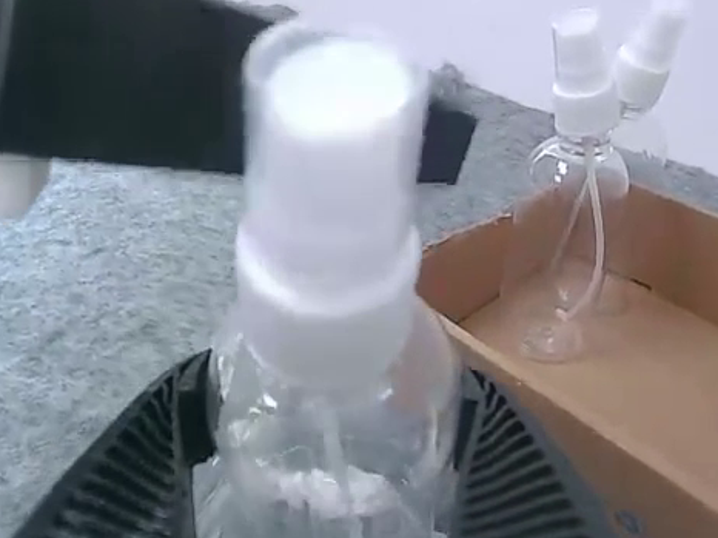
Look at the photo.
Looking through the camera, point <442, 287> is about 31 cm away.
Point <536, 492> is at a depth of 9 cm.
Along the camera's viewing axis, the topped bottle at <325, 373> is 10 cm out.
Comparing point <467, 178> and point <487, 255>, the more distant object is point <467, 178>.
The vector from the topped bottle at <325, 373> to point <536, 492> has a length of 3 cm.
